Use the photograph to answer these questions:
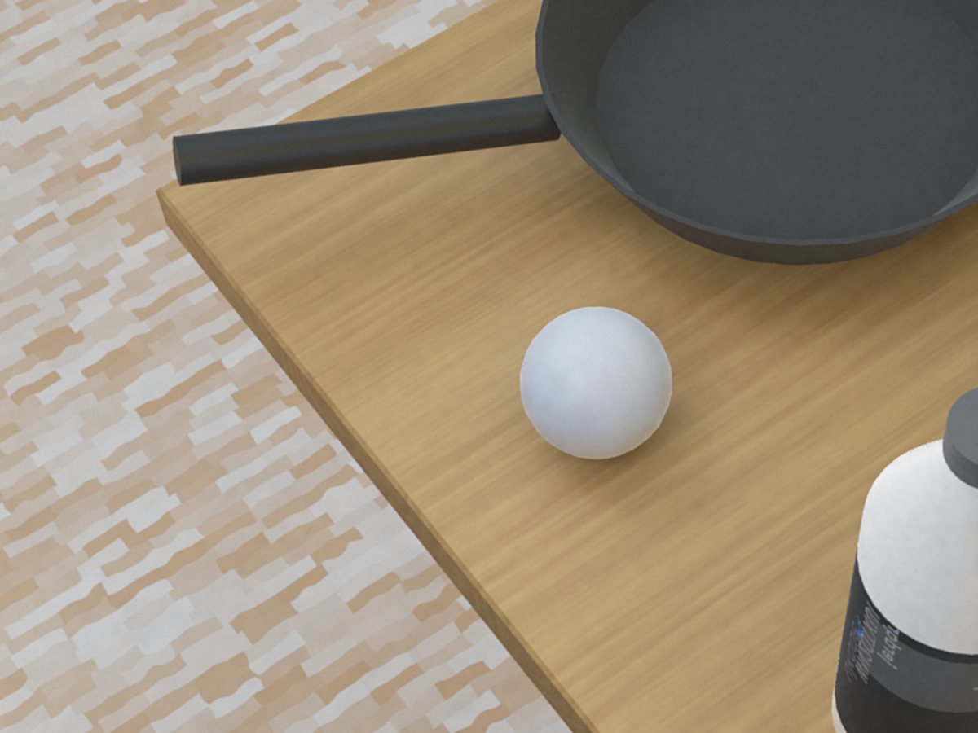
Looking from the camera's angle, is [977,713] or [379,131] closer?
[977,713]

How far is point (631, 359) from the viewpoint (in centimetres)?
79.6

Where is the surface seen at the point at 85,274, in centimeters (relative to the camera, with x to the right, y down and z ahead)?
(-38.0, -8.7, 187.7)

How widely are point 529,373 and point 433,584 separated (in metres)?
0.875

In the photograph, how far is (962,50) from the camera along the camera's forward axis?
3.115 feet

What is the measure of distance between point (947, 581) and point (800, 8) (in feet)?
1.393

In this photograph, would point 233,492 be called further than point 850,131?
Yes

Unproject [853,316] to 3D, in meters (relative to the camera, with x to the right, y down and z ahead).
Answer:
(0.159, -0.022, 0.871)

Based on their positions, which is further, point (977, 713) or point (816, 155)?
point (816, 155)

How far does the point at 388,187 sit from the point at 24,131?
3.750 ft

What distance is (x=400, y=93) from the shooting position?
965 mm

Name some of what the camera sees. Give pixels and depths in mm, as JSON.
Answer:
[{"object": "ball", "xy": [596, 383], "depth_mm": 791}]

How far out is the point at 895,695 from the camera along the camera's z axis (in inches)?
27.05

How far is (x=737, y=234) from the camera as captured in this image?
845mm

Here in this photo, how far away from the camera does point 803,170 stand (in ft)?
3.001

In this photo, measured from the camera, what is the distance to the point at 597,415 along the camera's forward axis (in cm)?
79.4

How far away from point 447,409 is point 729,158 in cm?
18.4

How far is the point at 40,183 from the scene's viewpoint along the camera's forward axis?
1.945 metres
